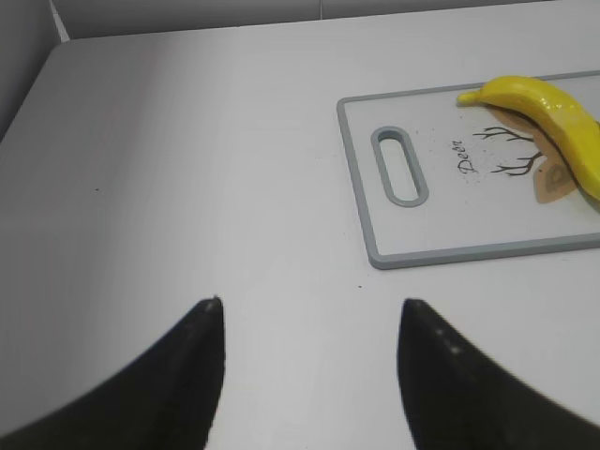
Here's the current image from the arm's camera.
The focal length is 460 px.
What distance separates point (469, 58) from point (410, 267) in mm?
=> 314
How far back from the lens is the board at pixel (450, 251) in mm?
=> 387
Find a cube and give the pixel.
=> No cube visible
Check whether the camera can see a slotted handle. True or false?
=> True
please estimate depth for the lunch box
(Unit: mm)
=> No lunch box in this image
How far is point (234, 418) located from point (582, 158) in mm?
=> 361
